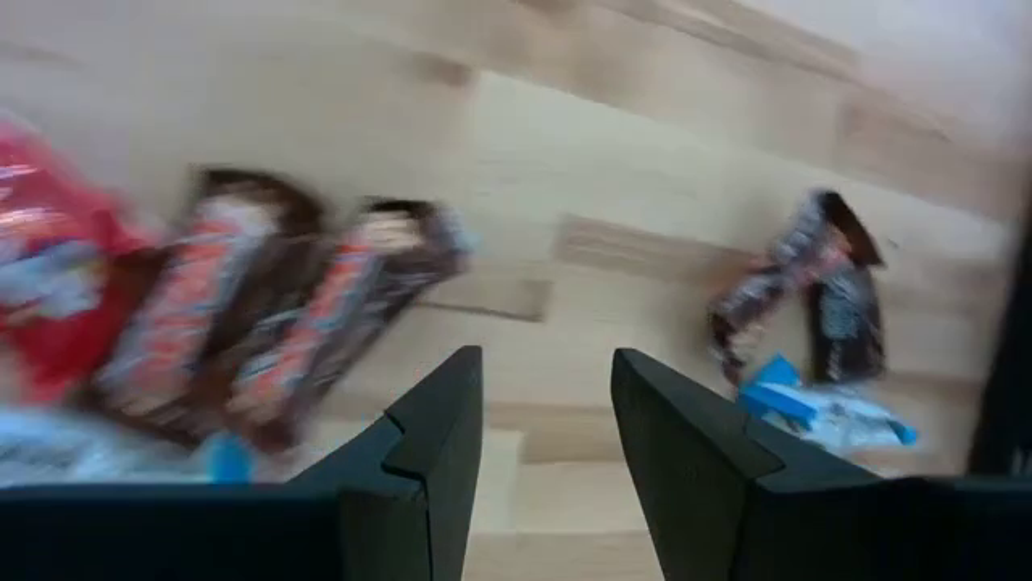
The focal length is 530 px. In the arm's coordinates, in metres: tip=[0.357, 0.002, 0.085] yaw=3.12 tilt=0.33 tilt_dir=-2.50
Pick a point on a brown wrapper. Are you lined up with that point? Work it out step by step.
Brown wrapper: pixel (826, 242)
Spot straight below the gripper: (476, 299)
Offset right in the picture ≈ 0.146 m
Offset up in the picture ≈ 0.020 m
Picture right, in the arm's axes = (cos(yaw), sin(yaw)) = (cos(3.12), sin(3.12)) = (-1.000, 0.022)
Picture up, in the arm's axes = (-sin(yaw), cos(yaw)) = (-0.022, -1.000)
Move = offset right · picture right + offset up · picture up = 0.146 · (-1.000, 0.022) + 0.020 · (-0.022, -1.000) = (-0.146, -0.017) m
Goal = tip + move = (0.357, 0.002) + (-0.146, -0.017) = (0.211, -0.015) m
Length of the move = √((-0.146)² + (-0.017)²) = 0.147 m
Lined up (within 0.02 m)? 0.147 ≥ 0.02, so no
